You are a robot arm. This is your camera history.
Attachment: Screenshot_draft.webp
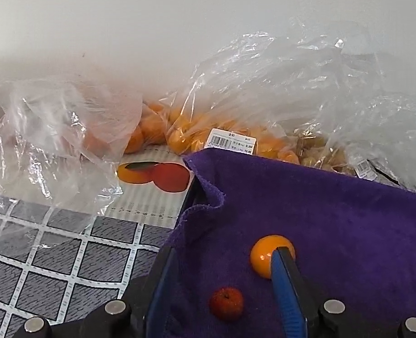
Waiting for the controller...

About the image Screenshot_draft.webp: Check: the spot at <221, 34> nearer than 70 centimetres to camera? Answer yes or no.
Yes
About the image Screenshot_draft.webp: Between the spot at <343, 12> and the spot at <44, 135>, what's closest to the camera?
The spot at <44, 135>
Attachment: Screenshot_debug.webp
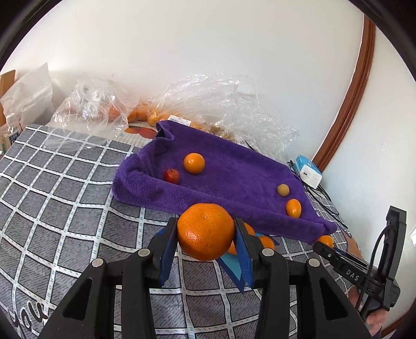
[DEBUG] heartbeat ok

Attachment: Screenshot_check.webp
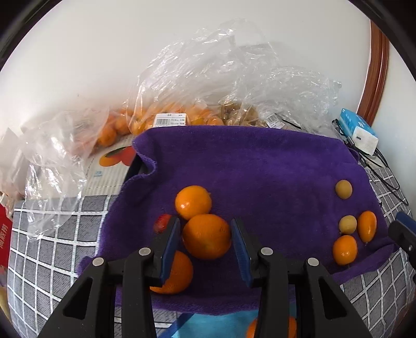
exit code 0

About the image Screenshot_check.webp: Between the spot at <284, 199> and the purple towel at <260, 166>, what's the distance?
Approximately 5.8 centimetres
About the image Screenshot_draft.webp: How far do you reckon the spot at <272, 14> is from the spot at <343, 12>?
Approximately 10.8 centimetres
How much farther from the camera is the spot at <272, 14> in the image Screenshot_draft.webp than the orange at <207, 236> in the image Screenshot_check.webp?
22.5 centimetres
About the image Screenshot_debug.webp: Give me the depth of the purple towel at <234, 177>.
Approximately 30.2 centimetres
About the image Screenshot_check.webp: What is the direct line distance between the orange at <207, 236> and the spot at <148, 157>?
Approximately 11.9 centimetres
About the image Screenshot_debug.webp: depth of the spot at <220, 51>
Approximately 35.0 centimetres
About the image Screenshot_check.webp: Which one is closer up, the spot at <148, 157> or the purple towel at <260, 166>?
The spot at <148, 157>
